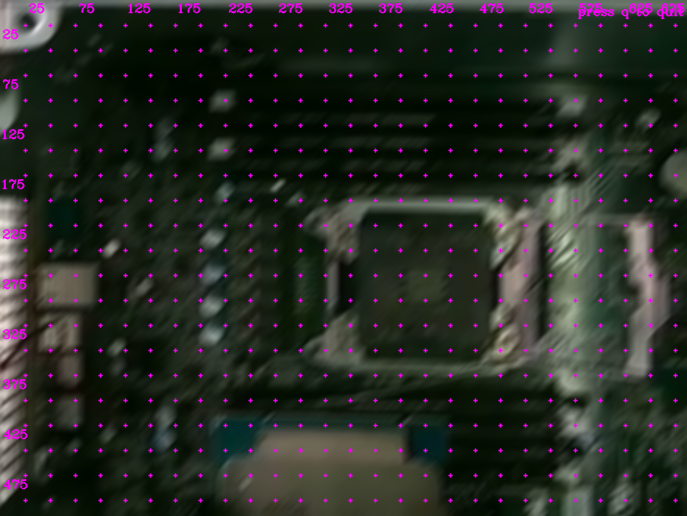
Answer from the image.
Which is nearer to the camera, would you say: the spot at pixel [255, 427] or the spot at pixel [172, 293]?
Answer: the spot at pixel [255, 427]
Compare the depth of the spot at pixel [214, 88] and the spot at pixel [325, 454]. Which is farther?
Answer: the spot at pixel [214, 88]
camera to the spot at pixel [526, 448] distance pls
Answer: about 0.366m
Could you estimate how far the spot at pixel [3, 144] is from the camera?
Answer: about 0.228m
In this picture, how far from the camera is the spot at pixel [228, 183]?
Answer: about 0.355m
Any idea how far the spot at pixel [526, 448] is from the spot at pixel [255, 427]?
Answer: about 0.230m
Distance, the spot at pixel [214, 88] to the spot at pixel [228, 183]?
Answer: about 0.042m
